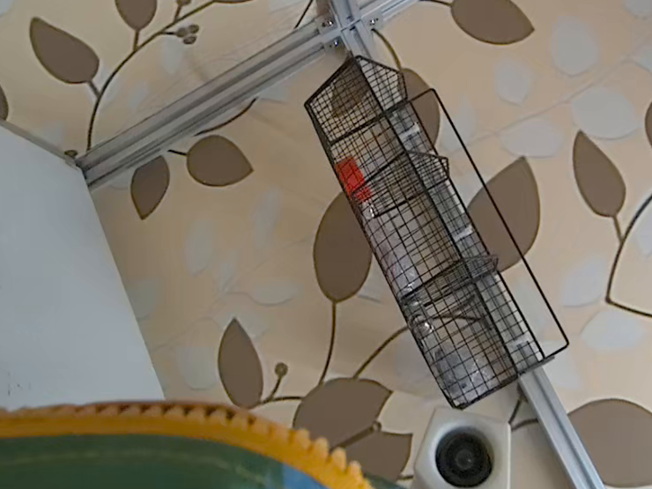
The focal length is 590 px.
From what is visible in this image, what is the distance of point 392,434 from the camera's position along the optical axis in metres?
0.724

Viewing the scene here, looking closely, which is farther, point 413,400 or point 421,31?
point 421,31

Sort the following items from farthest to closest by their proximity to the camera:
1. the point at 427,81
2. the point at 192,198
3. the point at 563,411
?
the point at 192,198 > the point at 427,81 > the point at 563,411

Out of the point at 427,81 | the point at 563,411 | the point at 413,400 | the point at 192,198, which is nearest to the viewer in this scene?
the point at 563,411

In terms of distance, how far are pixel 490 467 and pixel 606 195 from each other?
0.575m

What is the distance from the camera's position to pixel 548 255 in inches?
28.19

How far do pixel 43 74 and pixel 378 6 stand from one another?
424 millimetres

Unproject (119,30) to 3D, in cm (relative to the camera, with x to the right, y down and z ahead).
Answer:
(-22.8, -22.4, 70.0)

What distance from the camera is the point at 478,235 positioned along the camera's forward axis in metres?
0.694

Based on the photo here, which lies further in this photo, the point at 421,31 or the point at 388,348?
the point at 421,31

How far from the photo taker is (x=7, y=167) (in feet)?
2.160

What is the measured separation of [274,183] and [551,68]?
1.313 feet

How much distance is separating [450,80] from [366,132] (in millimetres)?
141

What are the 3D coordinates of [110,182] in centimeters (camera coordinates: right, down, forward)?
(-30.5, -8.1, 89.0)

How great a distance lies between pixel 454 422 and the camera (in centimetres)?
25.0

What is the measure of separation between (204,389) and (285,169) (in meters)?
0.299

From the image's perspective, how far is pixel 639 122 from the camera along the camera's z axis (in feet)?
2.377

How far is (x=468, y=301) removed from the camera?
2.187 ft

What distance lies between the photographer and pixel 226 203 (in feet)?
2.767

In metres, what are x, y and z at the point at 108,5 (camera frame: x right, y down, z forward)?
(-0.227, -0.237, 0.667)

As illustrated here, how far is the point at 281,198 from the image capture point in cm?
82.5

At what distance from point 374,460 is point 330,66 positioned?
1.645 feet

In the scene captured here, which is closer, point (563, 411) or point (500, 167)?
point (563, 411)
